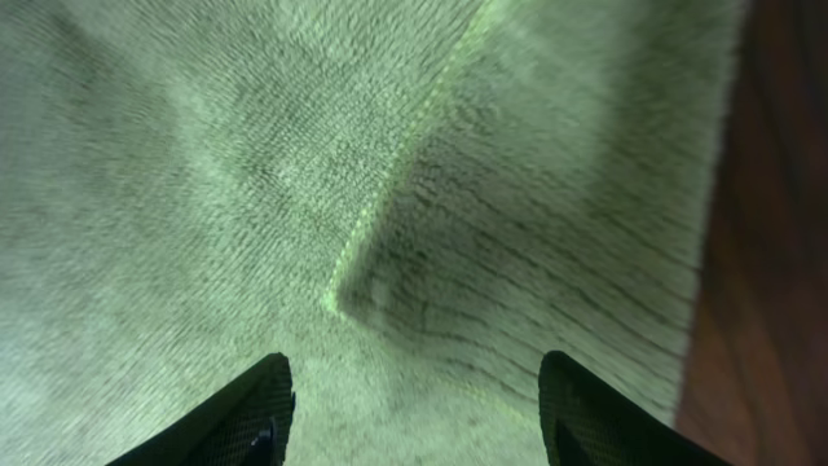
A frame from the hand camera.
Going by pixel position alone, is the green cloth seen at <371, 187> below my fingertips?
No.
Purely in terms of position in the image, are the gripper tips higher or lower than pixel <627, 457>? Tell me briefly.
The gripper tips are higher in the image.
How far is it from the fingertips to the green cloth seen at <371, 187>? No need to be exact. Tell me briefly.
About 5 cm.
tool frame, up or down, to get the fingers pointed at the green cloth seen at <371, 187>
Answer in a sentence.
Go up.
